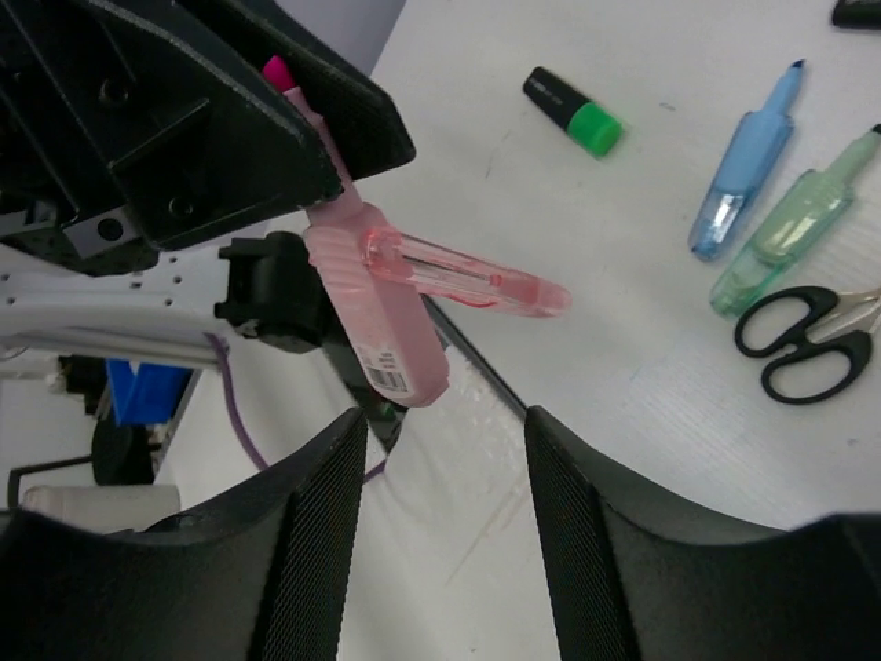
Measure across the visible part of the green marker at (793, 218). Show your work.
Real size ≈ 2.7 cm
Edge pixels: (776, 204), (818, 240)
Apparent size = sqrt((818 - 776)^2 + (240 - 204)^2) = 55 px
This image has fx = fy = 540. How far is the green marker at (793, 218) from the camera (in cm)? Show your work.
Depth = focal length * real size / apparent size = 540 * 2.7 / 55 = 26.5 cm
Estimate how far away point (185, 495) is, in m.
0.80
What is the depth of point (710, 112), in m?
0.33
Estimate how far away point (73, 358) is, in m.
1.33
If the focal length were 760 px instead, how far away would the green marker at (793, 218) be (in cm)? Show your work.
Depth = focal length * real size / apparent size = 760 * 2.7 / 55 = 37.3 cm
